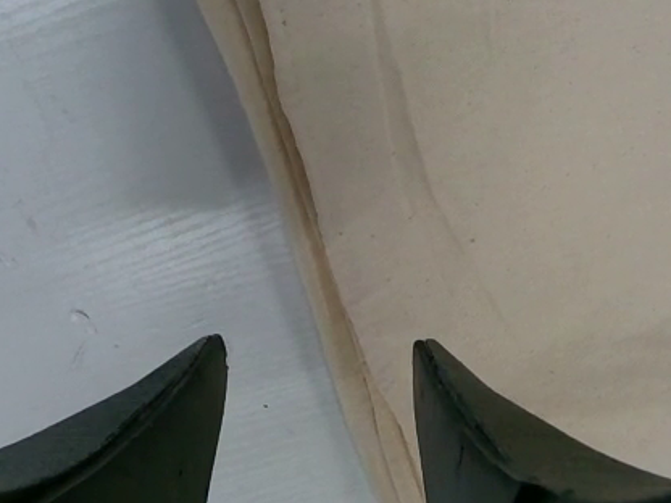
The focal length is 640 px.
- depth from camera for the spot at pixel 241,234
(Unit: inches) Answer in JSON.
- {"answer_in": 7.5}
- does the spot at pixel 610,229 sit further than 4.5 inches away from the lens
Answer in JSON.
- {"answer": true}
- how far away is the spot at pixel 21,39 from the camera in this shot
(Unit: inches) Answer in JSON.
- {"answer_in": 6.1}
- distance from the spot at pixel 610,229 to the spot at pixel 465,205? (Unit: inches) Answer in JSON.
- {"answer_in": 2.1}
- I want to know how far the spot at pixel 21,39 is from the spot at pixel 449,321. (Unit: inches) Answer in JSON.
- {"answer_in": 5.9}
